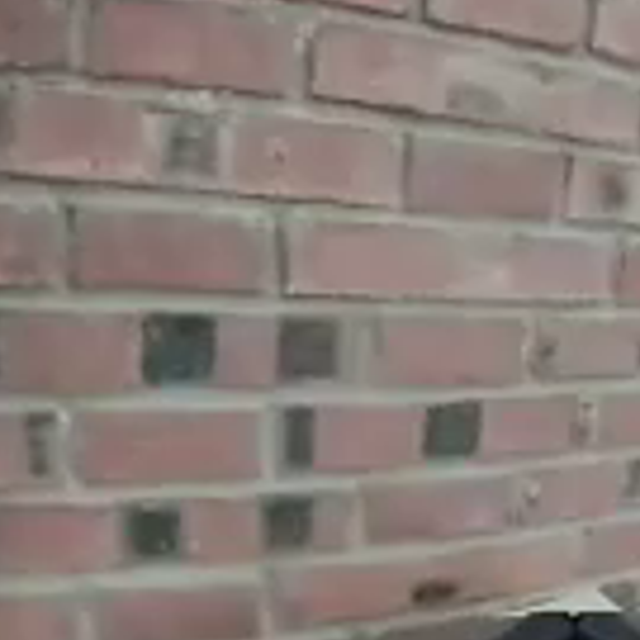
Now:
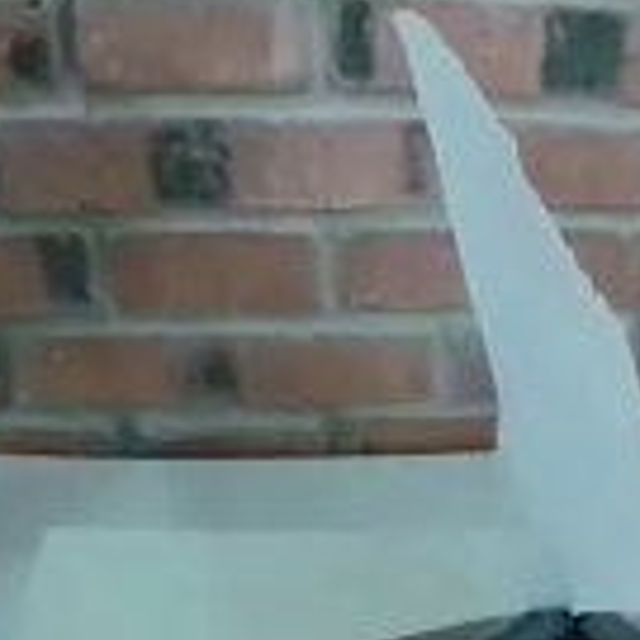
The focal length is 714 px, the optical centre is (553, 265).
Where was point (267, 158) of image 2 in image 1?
out of view
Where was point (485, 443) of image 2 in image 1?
out of view
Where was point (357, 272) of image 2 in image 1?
out of view
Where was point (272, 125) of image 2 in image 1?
out of view
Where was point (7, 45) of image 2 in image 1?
out of view
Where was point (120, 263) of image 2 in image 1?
out of view
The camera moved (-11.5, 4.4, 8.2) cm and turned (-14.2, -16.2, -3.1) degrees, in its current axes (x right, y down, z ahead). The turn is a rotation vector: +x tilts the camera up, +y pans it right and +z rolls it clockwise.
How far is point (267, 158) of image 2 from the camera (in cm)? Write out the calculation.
Same point in image 1: out of view, so can't triangulate
Depth by eye ≈ 33.1 cm
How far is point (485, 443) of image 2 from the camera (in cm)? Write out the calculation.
Same point in image 1: out of view, so can't triangulate
Depth by eye ≈ 42.7 cm
